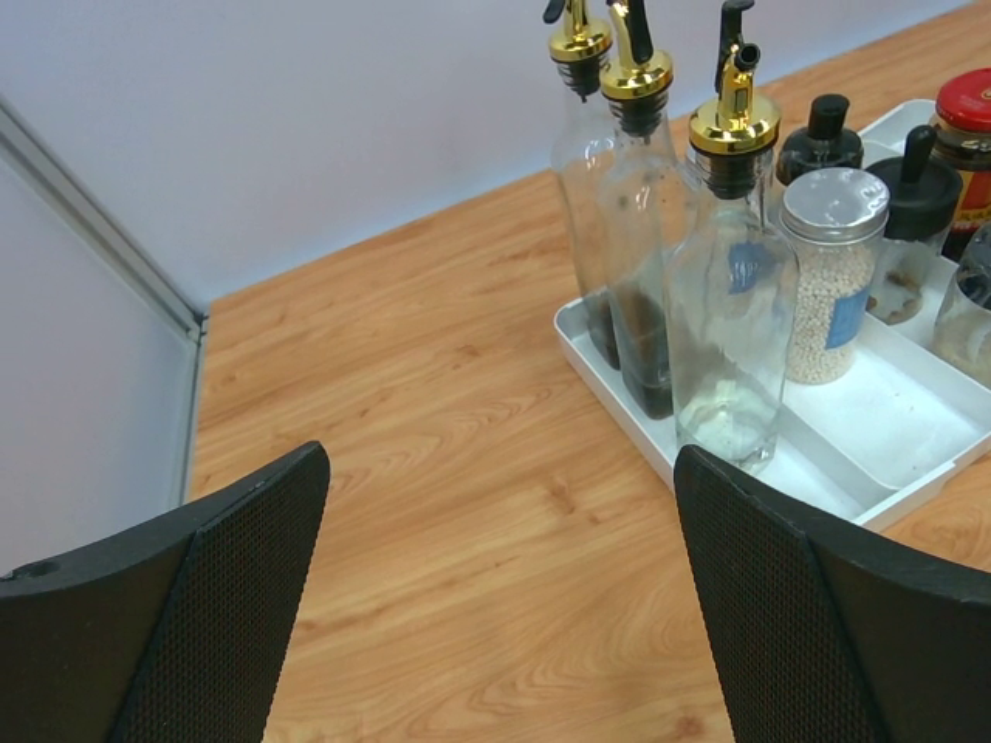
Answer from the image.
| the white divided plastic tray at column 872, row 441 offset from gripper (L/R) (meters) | 0.252 to the right |
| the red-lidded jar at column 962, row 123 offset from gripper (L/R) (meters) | 0.301 to the right |
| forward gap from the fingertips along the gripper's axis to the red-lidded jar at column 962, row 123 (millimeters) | 303 |
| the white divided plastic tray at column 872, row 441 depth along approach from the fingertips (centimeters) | 15.3 |
